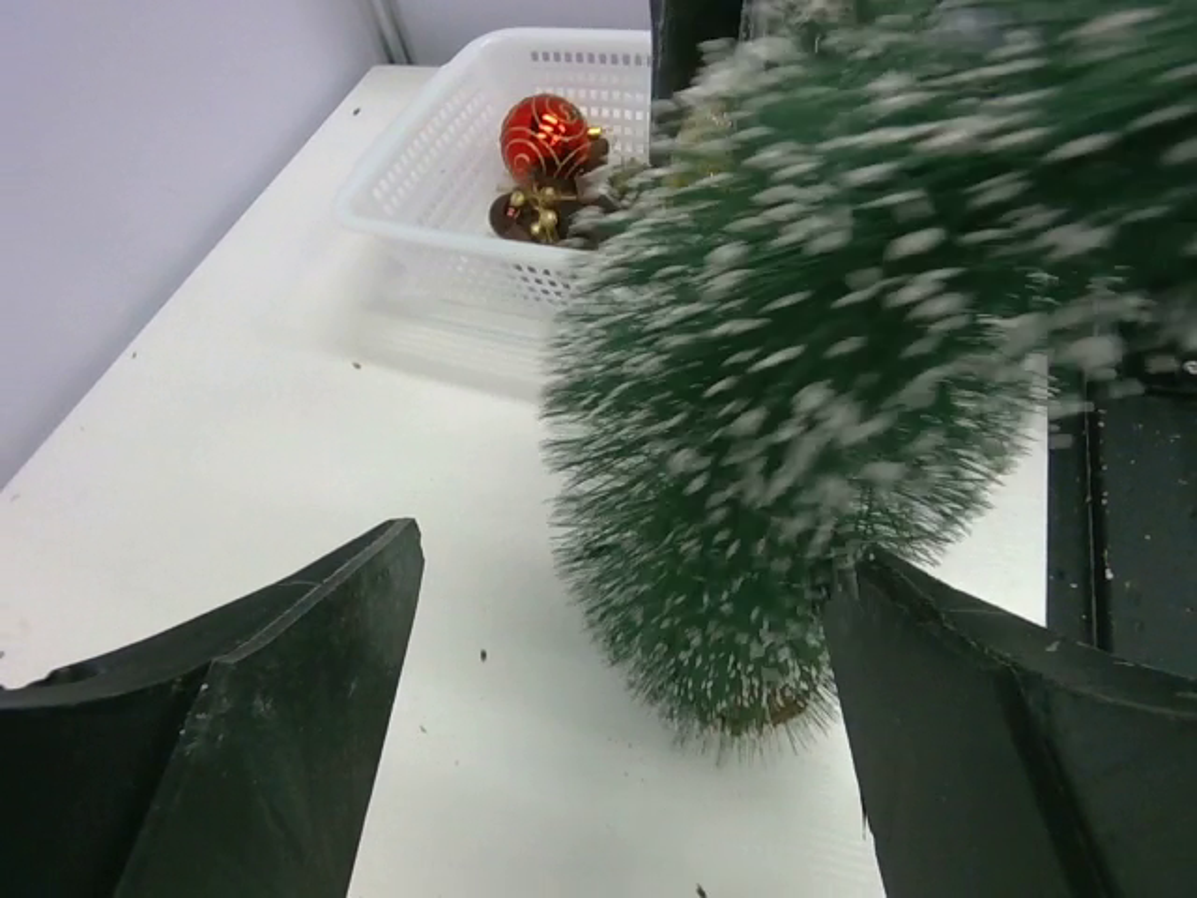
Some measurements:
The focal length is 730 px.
Input: The white basket @ 421,191 to the red bauble @ 547,135, how far? Answer in a sentence.
Output: The straight-line distance between the white basket @ 421,191 and the red bauble @ 547,135 is 0.110 m.
Input: For my lab report, what is the width of the red bauble? Answer in a sentence.
Output: The true width of the red bauble is 0.074 m.
